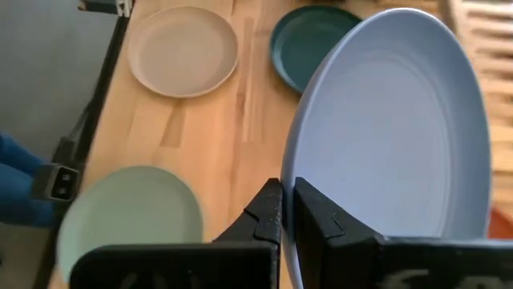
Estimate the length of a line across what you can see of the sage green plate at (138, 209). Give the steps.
Physical size ≈ 18.2 cm
Edges: (58, 235), (194, 196)
Size in the image = sqrt((194 - 58)^2 + (235 - 196)^2) = 141 px
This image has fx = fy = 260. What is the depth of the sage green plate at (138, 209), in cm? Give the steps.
Depth = focal length * physical size / size in the image = 260 * 18.2 / 141 = 33.6 cm
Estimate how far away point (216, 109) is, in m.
0.430
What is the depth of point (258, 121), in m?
0.427
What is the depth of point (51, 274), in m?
0.342
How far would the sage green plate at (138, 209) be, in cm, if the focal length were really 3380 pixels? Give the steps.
Depth = focal length * physical size / size in the image = 3380 * 18.2 / 141 = 436.3 cm
